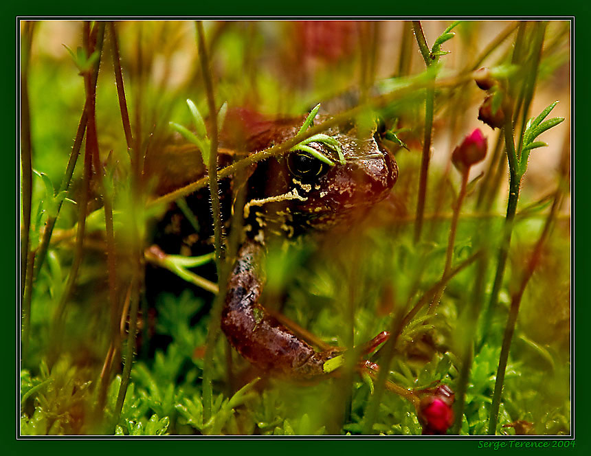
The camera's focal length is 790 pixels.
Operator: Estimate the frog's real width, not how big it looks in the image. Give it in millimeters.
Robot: 26
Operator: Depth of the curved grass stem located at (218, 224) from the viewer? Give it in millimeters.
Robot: 93
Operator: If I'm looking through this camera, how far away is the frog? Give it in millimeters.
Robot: 117
